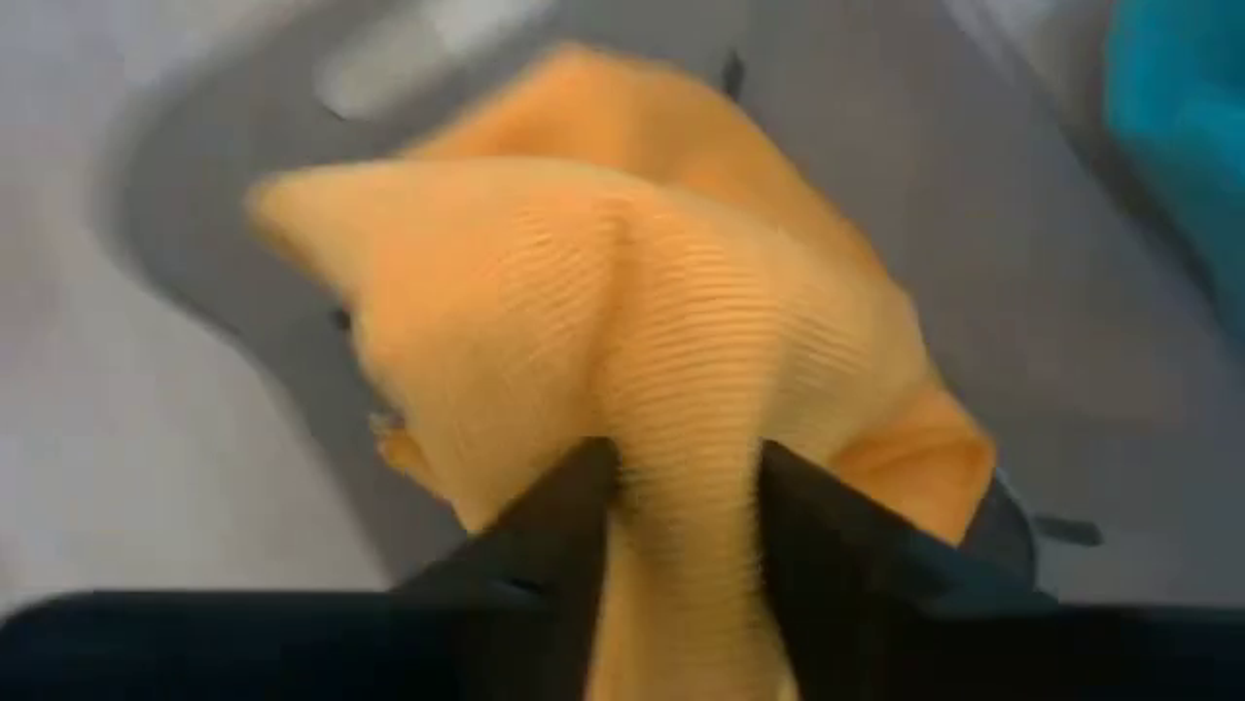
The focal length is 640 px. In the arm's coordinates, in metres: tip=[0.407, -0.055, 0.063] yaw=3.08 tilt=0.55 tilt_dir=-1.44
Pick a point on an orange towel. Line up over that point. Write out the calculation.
Orange towel: pixel (672, 370)
Where the gripper would land: (687, 460)
Offset right in the image: about -0.002 m
Offset up in the image: about 0.013 m
Image right, in the arm's axes = (cos(yaw), sin(yaw)) = (cos(3.08), sin(3.08)) = (-0.998, 0.062)
Image up, in the arm's axes = (-sin(yaw), cos(yaw)) = (-0.062, -0.998)
Move = offset right * image right + offset up * image up = -0.002 * (-0.998, 0.062) + 0.013 * (-0.062, -0.998) = (0.001, -0.013) m
Goal = tip + move = (0.407, -0.055) + (0.001, -0.013) = (0.408, -0.068) m
Distance to move = sqrt(0.001^2 + (-0.013)^2) = 0.013 m
Lined up already (within 0.02 m)? 0.013 < 0.02, so yes
